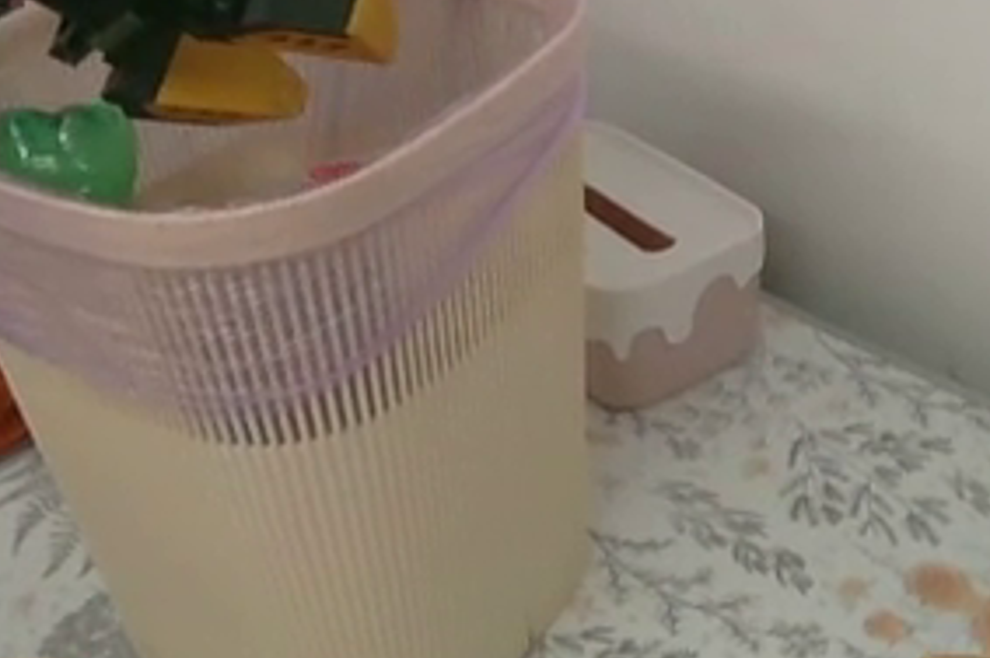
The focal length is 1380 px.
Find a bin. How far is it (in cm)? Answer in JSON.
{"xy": [299, 397], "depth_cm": 48.4}
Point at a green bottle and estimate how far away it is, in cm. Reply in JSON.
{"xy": [75, 152], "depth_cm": 55.0}
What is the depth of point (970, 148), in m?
0.775
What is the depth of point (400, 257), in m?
0.474
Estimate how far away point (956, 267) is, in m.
0.814
